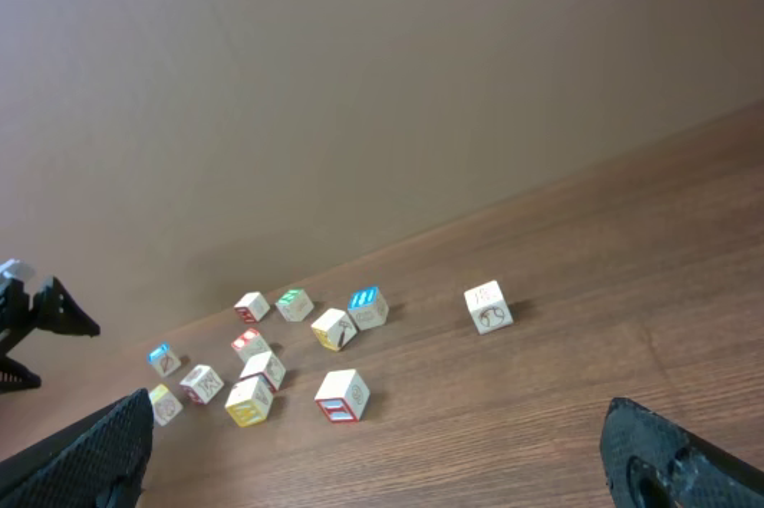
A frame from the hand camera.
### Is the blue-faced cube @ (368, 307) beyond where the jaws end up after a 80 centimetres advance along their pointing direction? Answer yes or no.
no

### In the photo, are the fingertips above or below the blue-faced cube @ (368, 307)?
below

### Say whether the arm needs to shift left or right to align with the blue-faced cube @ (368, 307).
left

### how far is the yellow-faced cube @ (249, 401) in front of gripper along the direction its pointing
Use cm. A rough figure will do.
around 25 centimetres

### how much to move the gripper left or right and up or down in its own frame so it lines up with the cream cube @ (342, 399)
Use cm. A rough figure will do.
left: 3 centimetres / down: 19 centimetres

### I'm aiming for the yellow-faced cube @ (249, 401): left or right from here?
left

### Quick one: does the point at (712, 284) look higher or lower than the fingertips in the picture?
higher

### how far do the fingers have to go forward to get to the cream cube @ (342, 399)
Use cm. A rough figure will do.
around 21 centimetres

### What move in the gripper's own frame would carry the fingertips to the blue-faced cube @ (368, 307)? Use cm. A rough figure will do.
left: 1 centimetre / down: 18 centimetres / forward: 33 centimetres

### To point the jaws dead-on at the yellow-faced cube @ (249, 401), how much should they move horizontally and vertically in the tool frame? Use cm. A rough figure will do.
left: 12 centimetres / down: 23 centimetres

